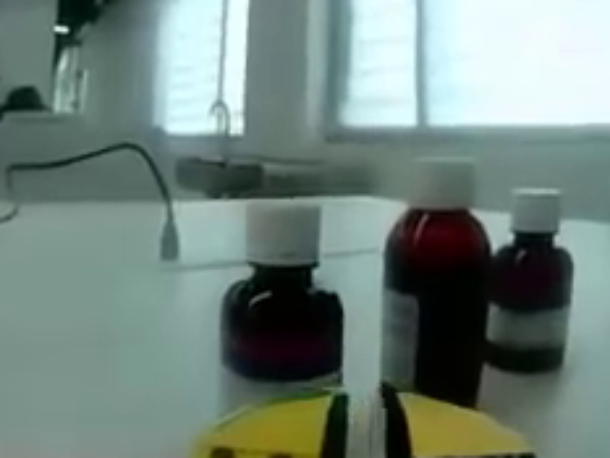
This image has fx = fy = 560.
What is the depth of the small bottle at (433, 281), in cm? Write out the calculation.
True size: about 4.3 cm
Opposite edges: (387, 280), (489, 284)
Apparent size = sqrt((489 - 387)^2 + (284 - 280)^2) = 102 px
Depth = focal length * true size / apparent size = 560 * 4.3 / 102 = 23.6 cm
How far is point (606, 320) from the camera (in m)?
0.362
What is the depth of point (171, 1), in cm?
397.2
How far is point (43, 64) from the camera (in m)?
4.288
